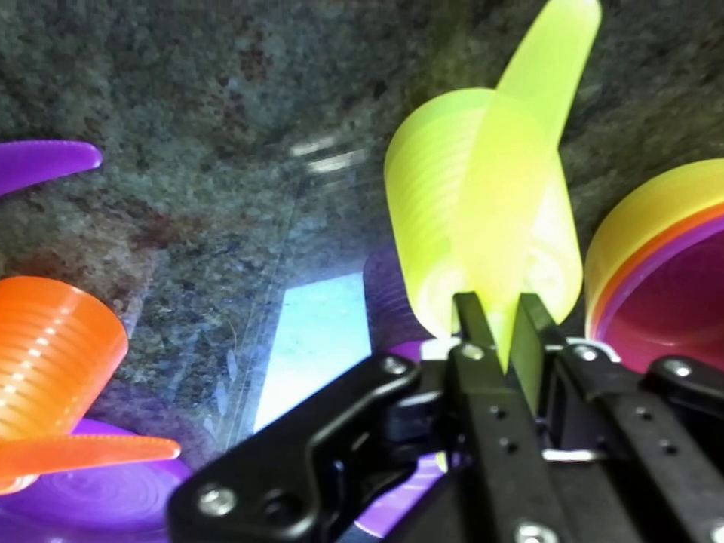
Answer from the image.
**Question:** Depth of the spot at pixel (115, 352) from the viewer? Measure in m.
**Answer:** 0.31 meters

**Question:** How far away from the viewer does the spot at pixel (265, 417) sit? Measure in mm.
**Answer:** 361 millimeters

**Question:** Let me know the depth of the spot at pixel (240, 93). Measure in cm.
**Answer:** 23 centimeters

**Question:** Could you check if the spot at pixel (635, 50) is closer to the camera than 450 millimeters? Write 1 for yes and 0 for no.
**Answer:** 1

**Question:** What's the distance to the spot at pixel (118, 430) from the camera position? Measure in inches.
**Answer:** 15 inches

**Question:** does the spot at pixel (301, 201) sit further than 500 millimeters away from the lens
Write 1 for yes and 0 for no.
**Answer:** 0

